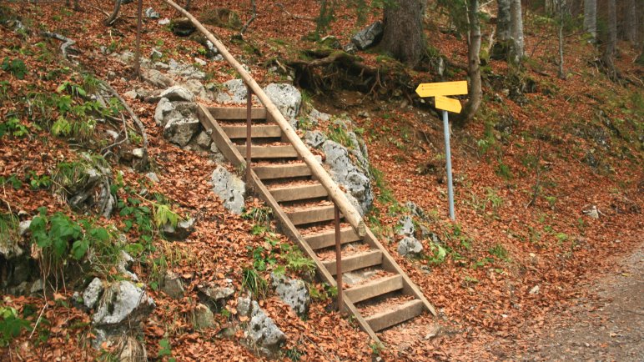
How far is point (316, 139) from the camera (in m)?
7.910
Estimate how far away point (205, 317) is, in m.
4.414
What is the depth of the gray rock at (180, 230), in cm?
504.7
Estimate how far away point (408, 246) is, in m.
7.289
